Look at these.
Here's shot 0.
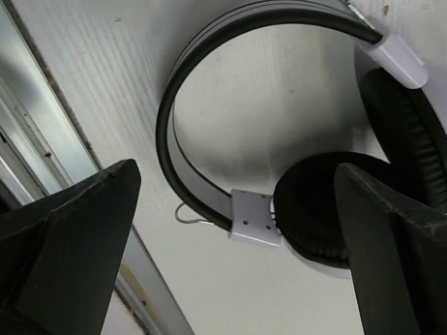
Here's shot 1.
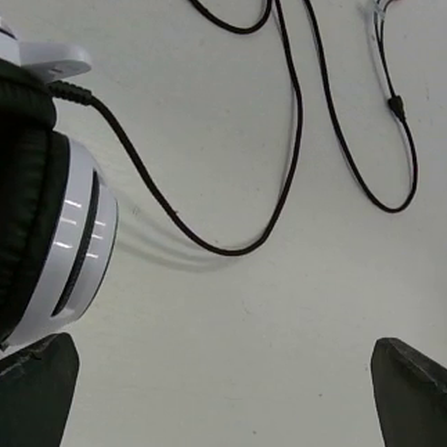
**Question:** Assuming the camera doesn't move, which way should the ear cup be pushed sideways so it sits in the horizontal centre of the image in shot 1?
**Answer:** right

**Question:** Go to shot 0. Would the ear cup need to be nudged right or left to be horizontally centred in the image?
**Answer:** left

